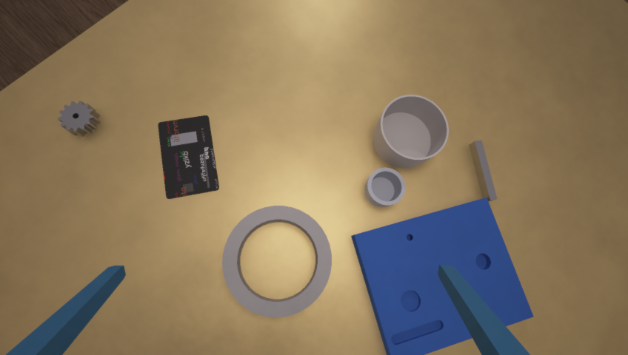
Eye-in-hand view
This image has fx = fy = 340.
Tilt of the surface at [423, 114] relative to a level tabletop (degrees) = 86
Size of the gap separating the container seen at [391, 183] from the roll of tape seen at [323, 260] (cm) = 6
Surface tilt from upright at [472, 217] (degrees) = 90
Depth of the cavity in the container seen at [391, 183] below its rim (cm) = 2
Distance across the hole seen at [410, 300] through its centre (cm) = 2
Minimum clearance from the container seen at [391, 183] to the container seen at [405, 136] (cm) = 1
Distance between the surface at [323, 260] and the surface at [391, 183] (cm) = 11
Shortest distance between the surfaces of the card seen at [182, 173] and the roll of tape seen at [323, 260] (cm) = 4
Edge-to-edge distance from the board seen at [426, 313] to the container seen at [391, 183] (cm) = 2
